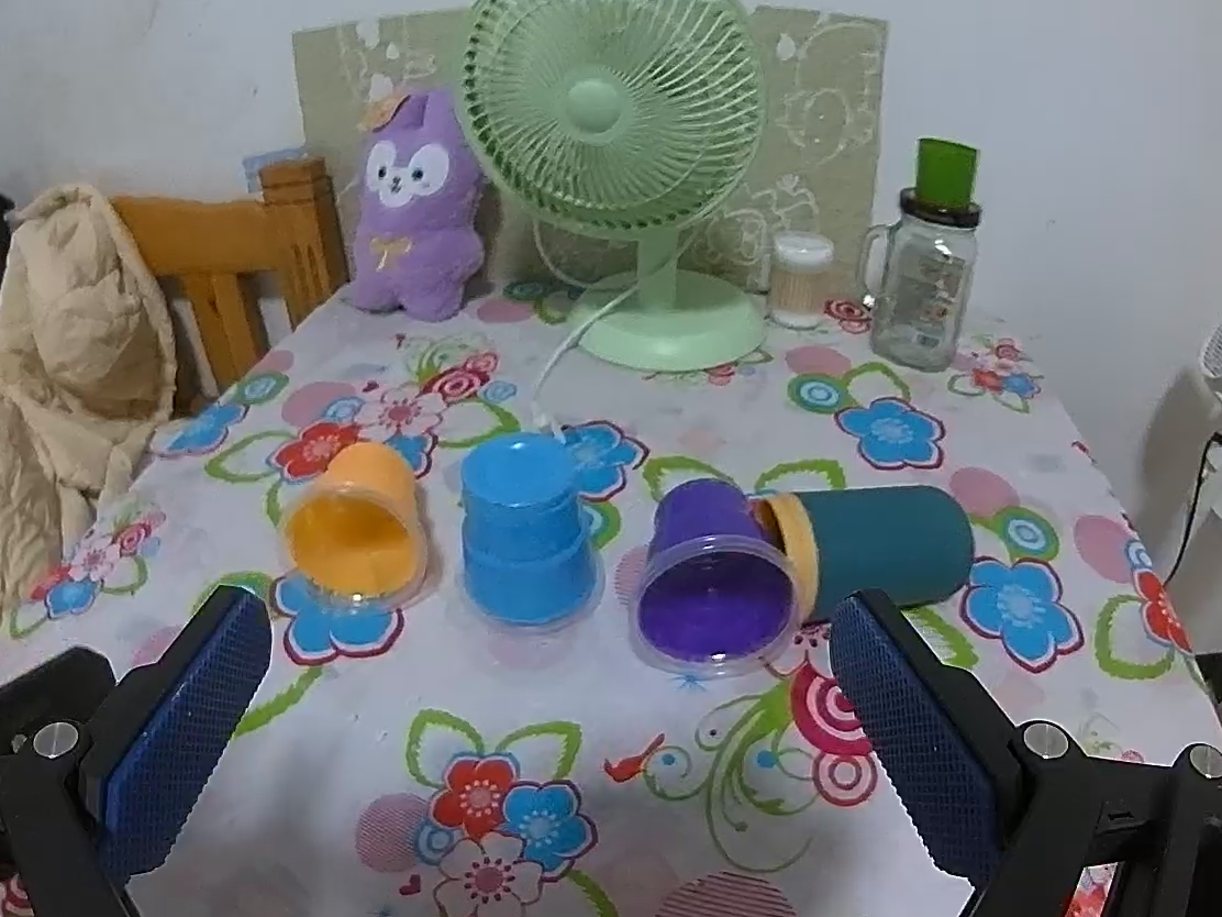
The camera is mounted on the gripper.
**Question:** Which way could the orange cup near (359, 531) slide in the image and risk hitting the green fan, left or right? Answer in JSON.
**Answer:** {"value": "right"}

**Question:** If a lid made to fit the purple plush toy were put over the blue cup near (528, 531), would it be too small? Answer in JSON.
**Answer:** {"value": "no"}

**Question:** Would you advise leaving a bigger empty area for the blue cup near (528, 531) than for the purple plush toy on a desk? Answer in JSON.
**Answer:** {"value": "no"}

**Question:** Measuring how far the orange cup near (359, 531) is from the purple cup near (714, 573), with the tape's end hooked on the orange cup near (359, 531), which way does the tape run across the photo: left or right? Answer in JSON.
**Answer:** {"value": "right"}

**Question:** Would sliding the purple plush toy rightward in the image start closing the horizontal gap to the purple cup near (714, 573)? Answer in JSON.
**Answer:** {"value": "yes"}

**Question:** After a horizontal mirror of the image, is the green fan found to the left or right of the purple plush toy? Answer in JSON.
**Answer:** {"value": "left"}

